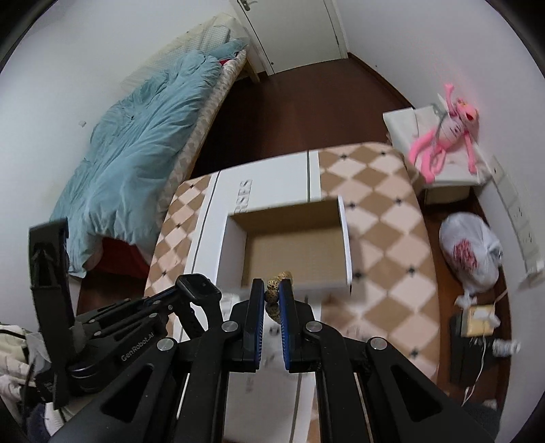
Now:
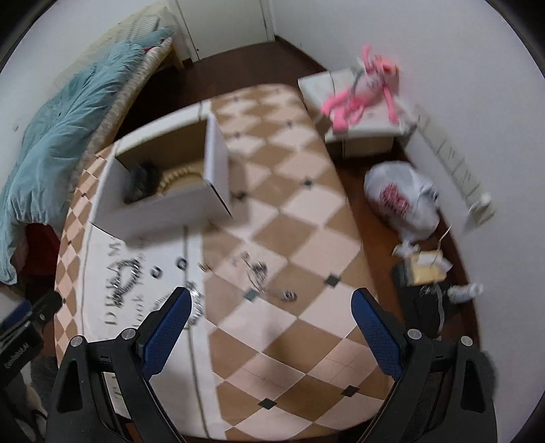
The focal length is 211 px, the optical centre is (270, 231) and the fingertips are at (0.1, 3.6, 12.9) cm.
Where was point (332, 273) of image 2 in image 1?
[416, 346]
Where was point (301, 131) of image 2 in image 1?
[408, 211]
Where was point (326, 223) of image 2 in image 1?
[420, 308]
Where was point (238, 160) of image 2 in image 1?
[354, 235]
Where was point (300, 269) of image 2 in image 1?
[395, 341]
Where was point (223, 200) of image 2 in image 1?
[351, 287]
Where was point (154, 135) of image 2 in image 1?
[280, 205]
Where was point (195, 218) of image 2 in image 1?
[319, 292]
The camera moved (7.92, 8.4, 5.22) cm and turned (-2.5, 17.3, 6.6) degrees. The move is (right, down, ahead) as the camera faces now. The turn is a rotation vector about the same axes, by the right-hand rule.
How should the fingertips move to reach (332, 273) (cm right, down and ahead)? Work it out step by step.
In image 1: (416, 346)
Lens distortion: too large to triangulate
Estimated depth ≈ 20.5 cm
Right of the camera ≈ 6.3 cm
Down from the camera ≈ 4.3 cm
From the fingertips = (right, down, depth) − fingertips = (6.3, 4.3, 20.5) − (0.1, 3.6, 12.9) = (6.2, 0.7, 7.6) cm
Would the fingertips close on that exact spot? no
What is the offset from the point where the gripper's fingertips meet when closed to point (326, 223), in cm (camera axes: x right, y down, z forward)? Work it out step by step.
In image 1: (420, 308)
Lens distortion: too large to triangulate
Estimated depth ≈ 22.7 cm
Right of the camera ≈ 6.2 cm
Down from the camera ≈ -0.9 cm
From the fingertips = (right, down, depth) − fingertips = (6.2, -0.9, 22.7) − (0.1, 3.6, 12.9) = (6.1, -4.5, 9.8) cm
Would the fingertips close on that exact spot? no
